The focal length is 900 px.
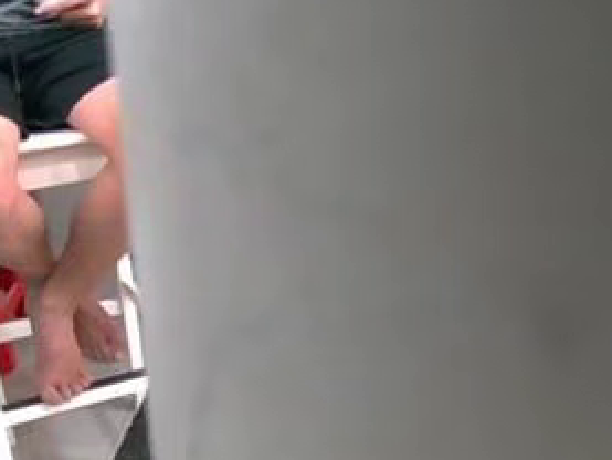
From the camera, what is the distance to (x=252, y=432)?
0.057 metres

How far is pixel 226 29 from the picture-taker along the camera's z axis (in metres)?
0.053

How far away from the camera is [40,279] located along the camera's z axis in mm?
1253

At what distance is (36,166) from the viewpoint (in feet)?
3.925

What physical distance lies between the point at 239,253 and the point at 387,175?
11 mm

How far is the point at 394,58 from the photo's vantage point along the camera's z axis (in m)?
0.050

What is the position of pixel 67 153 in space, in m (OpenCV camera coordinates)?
(-0.318, -0.101, 1.206)

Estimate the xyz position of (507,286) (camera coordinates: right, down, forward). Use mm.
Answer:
(11, 3, 50)

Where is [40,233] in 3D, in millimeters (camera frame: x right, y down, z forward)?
(-354, 5, 1202)

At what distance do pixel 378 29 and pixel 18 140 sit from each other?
1.200 metres

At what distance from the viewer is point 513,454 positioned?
0.170 feet

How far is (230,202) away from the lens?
2.17 inches

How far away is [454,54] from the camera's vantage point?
0.049m

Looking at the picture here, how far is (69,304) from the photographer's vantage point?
1.263m
